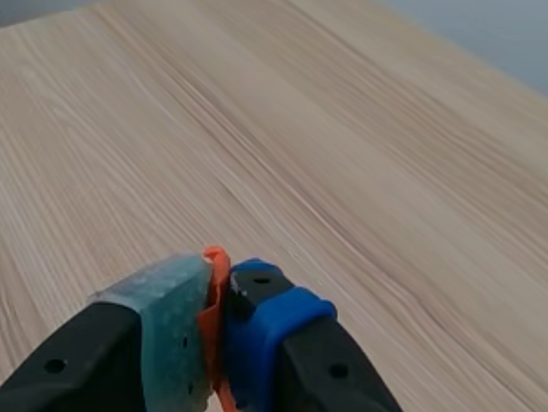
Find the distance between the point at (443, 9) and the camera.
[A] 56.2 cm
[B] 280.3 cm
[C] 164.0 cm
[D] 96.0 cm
D
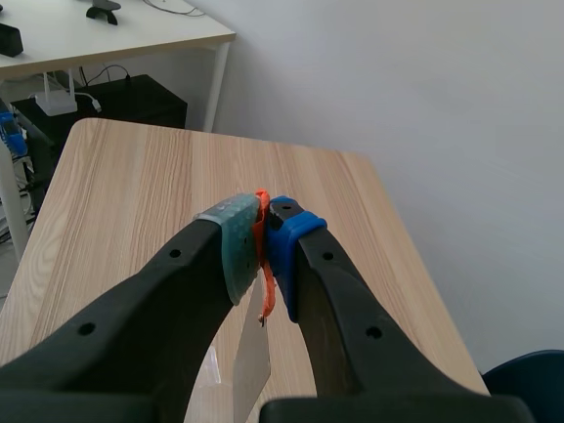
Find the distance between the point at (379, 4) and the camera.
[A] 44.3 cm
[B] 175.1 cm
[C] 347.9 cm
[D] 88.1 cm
D
